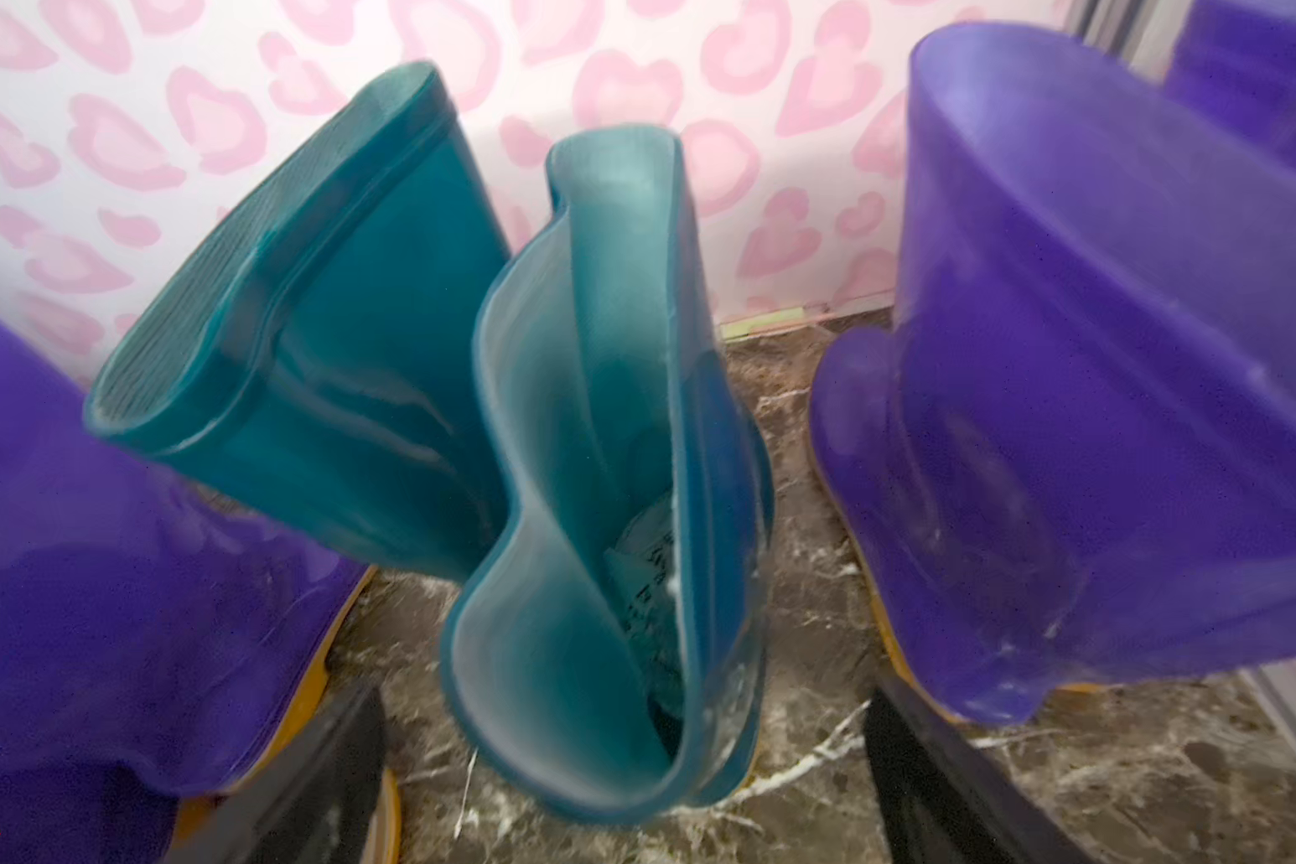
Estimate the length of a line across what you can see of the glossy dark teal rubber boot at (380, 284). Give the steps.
Real size: about 15.6 cm
Endpoints: (270, 515), (457, 125)
Size in the image = sqrt((457 - 270)^2 + (515 - 125)^2) = 433 px
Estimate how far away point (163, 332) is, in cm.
15.6
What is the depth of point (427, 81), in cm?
21.8
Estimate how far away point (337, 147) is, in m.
0.201
